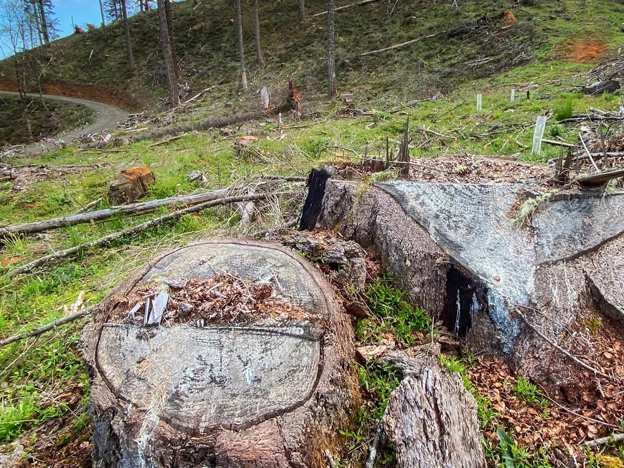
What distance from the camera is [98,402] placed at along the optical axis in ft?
4.88

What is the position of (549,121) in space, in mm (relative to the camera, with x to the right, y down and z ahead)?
(3803, -1810, 5497)

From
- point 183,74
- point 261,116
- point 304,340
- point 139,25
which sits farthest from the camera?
point 139,25

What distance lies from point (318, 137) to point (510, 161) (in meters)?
4.61

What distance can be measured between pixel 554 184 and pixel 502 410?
4.95ft

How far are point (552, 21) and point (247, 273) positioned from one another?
55.6 ft

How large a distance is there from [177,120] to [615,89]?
42.3ft

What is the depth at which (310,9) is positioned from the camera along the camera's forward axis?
21.5 meters

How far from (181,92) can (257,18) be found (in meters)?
5.20

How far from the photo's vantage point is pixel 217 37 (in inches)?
909

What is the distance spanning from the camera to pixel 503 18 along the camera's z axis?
14071 millimetres

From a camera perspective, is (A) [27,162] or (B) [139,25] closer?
(A) [27,162]

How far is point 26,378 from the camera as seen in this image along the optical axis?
2491 millimetres

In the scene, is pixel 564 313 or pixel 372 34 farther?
pixel 372 34

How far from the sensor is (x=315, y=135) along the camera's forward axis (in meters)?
7.68

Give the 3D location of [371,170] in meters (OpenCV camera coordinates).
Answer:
(0.48, -0.52, 2.93)

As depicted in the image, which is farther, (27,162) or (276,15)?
(276,15)

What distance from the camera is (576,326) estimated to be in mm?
1739

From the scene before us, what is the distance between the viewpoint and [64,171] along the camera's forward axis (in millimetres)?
7396

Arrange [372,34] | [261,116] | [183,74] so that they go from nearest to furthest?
[261,116] → [372,34] → [183,74]

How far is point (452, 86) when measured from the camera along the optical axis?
11.9m

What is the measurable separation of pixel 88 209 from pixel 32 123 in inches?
811

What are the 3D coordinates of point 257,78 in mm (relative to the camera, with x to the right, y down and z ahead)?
(-2482, -7588, 18031)
